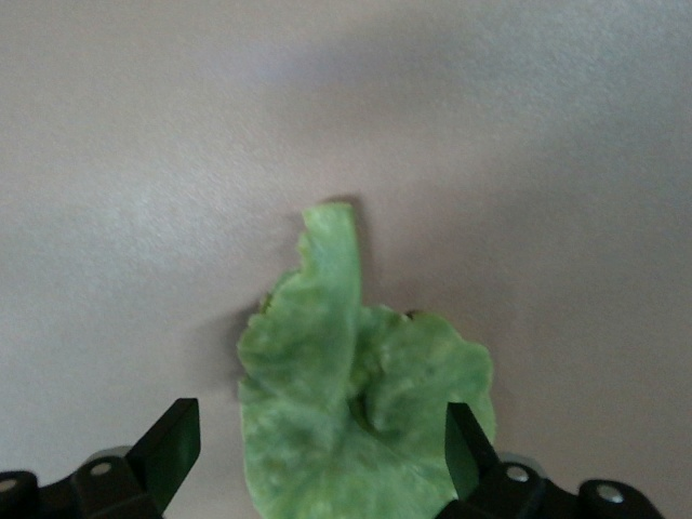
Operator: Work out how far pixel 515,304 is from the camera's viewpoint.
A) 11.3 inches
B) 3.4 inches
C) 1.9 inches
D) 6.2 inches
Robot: D)
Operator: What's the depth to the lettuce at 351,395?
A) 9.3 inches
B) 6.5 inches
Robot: B)
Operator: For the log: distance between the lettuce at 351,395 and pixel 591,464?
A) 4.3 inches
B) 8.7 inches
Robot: A)
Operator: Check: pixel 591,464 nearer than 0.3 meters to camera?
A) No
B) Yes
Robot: B)
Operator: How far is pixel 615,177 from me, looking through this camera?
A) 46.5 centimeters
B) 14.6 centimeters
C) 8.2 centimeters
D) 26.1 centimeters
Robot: B)
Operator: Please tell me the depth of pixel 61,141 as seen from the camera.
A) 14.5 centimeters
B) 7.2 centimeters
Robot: A)
